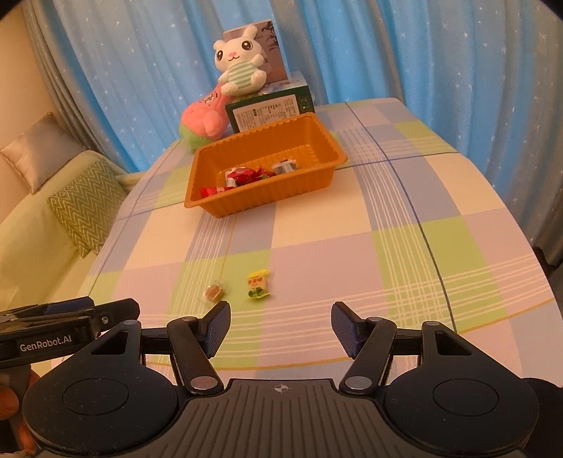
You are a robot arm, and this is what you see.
The spot at (171, 102) sits 987 mm from the camera.
In camera coordinates, the spot at (227, 237) has a depth of 424 mm.
From the camera's viewpoint, the closer of the spot at (355, 96) and the spot at (140, 234) is the spot at (140, 234).
In this image, the depth of the spot at (76, 107) is roughly 1031 mm.
Between the spot at (128, 79) and the spot at (369, 432), the one more in the foreground is the spot at (369, 432).
